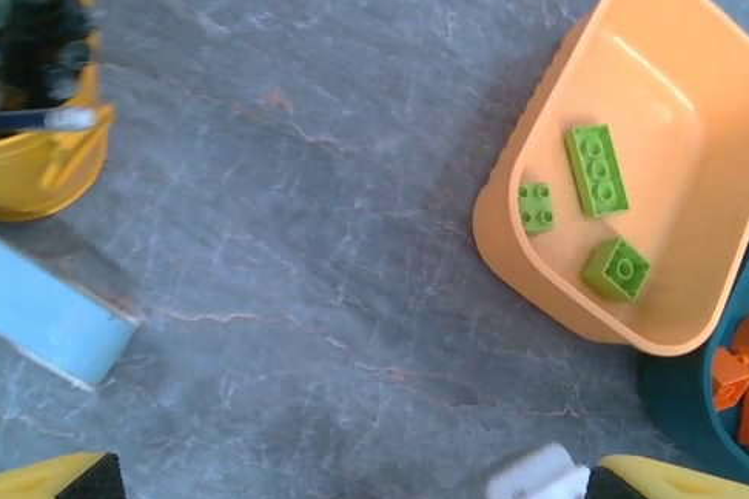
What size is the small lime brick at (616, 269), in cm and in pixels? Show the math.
Real size ≈ 3.8 cm
Edges: (590, 257), (643, 283)
Size in the image = √((643 - 590)² + (283 - 257)²) = 59 px
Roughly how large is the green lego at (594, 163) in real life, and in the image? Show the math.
Real size ≈ 6.4 cm
Edges: (585, 127), (607, 215)
Size in the image = √((607 - 585)² + (215 - 127)²) = 91 px
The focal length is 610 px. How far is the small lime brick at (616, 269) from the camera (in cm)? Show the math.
Distance = focal length × real size / size in the image = 610 × 3.8 / 59 = 39.3 cm
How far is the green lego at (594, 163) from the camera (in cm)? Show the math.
Distance = focal length × real size / size in the image = 610 × 6.4 / 91 = 42.9 cm
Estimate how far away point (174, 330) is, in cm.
32.7
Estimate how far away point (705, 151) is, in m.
0.458
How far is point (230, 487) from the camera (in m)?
0.324
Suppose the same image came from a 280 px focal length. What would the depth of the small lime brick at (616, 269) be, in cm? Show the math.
Distance = focal length × real size / size in the image = 280 × 3.8 / 59 = 18.0 cm
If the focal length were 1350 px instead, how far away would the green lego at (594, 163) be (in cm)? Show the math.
Distance = focal length × real size / size in the image = 1350 × 6.4 / 91 = 94.9 cm
